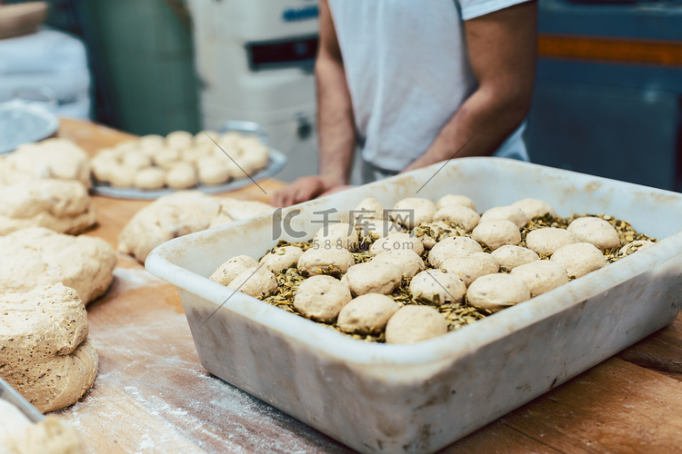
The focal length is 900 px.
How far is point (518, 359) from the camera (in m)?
0.951
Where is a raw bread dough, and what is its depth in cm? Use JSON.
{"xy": [166, 222], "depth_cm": 137.5}
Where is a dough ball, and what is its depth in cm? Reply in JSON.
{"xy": [415, 325], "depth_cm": 93.2}
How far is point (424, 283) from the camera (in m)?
1.005
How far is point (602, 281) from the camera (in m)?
0.958
